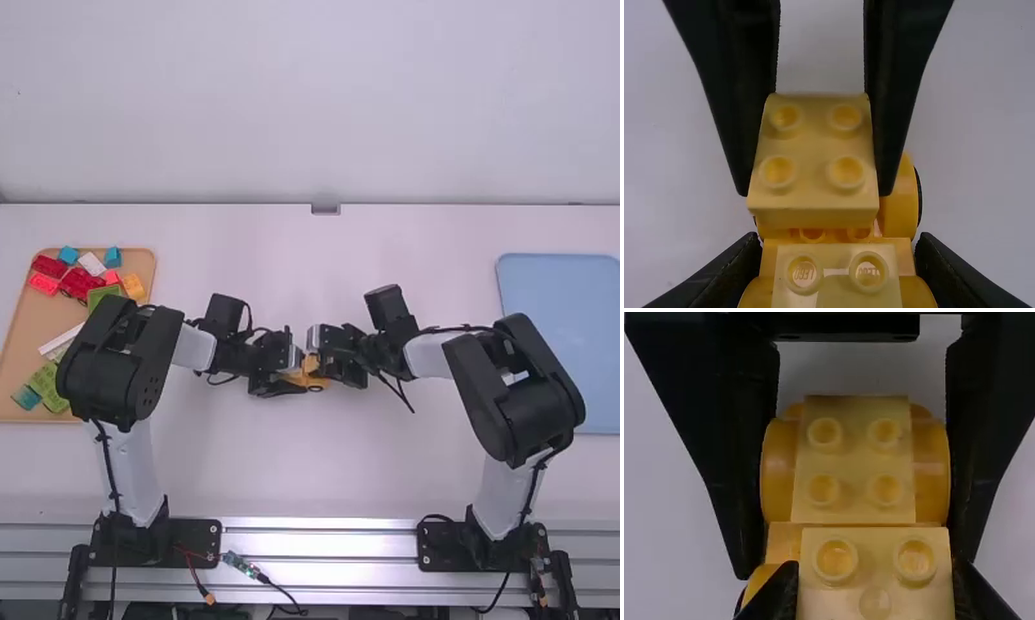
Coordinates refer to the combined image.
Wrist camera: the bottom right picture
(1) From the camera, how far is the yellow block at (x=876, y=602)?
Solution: 8.6 centimetres
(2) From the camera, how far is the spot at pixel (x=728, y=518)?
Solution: 12.0 centimetres
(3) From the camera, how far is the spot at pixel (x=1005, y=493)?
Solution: 14.9 centimetres
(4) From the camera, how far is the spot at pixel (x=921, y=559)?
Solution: 8.9 centimetres
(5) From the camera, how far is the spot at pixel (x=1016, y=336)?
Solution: 8.5 centimetres
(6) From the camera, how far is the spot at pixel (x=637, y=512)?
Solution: 15.5 centimetres
